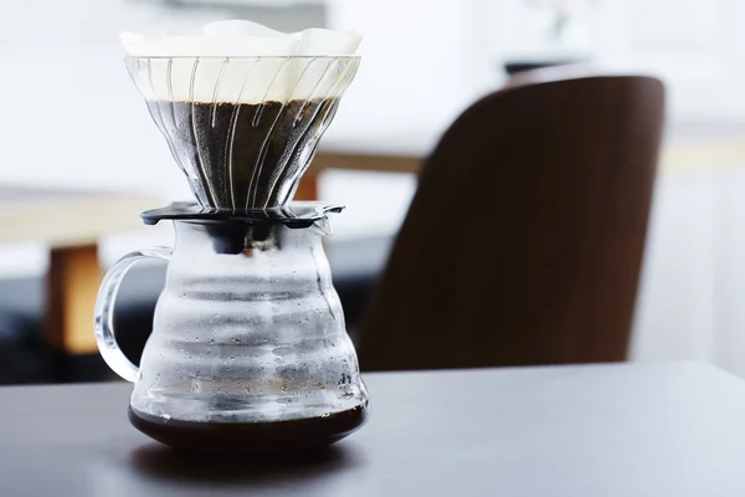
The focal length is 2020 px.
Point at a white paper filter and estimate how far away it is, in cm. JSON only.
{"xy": [242, 63], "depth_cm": 102.5}
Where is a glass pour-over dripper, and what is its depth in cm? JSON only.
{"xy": [242, 121], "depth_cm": 104.1}
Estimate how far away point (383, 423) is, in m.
1.097
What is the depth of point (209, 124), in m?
1.046
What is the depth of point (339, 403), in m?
1.040
